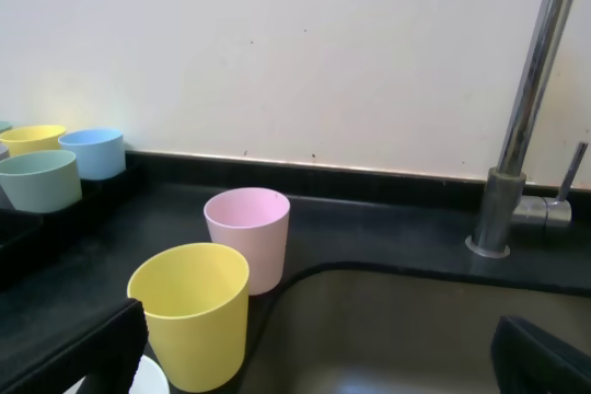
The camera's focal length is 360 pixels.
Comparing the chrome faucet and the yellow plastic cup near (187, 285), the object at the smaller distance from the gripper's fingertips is the yellow plastic cup.
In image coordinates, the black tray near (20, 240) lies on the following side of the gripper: left.
